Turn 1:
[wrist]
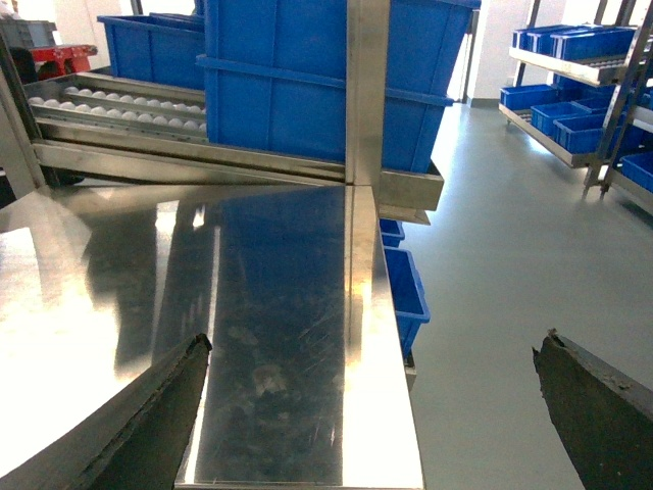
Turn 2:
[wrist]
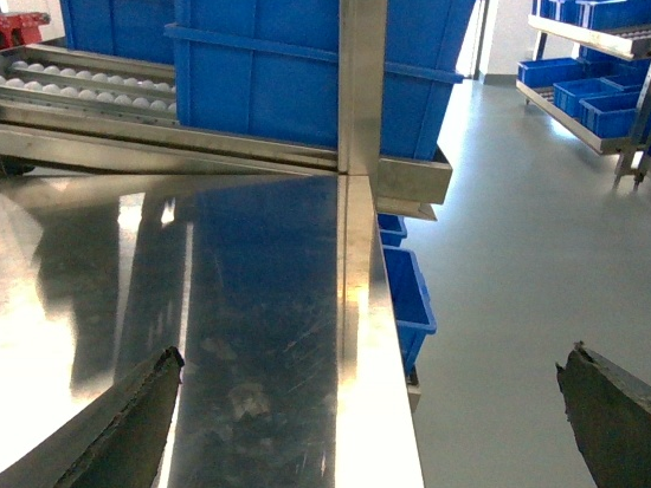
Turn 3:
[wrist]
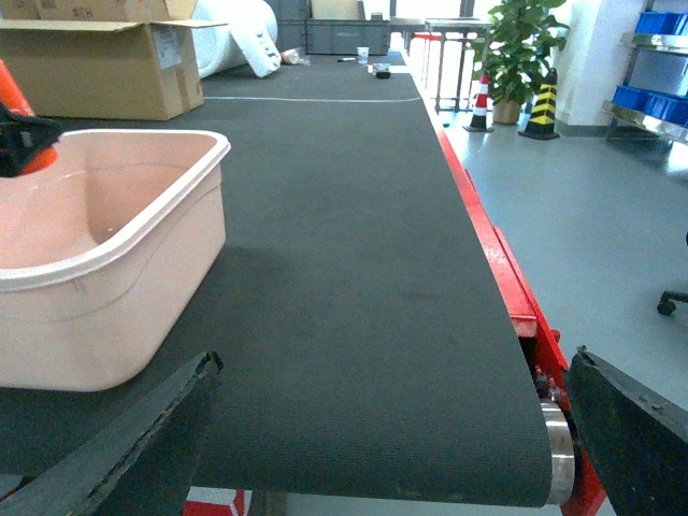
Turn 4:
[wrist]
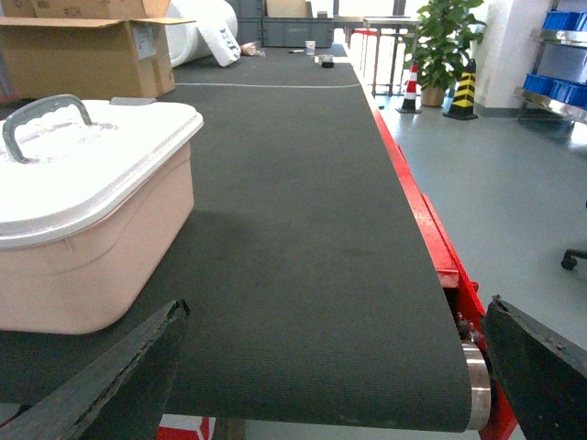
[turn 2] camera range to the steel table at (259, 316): 17.4 in
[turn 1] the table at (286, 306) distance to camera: 17.5 in
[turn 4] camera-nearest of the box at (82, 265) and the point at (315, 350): the box at (82, 265)
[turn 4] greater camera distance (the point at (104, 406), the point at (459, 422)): the point at (459, 422)
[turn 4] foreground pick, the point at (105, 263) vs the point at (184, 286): the point at (105, 263)
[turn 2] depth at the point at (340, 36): 26.0 in
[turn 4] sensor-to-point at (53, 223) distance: 10.4 in
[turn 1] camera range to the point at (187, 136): 36.1 in
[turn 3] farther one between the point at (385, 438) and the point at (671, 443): the point at (385, 438)
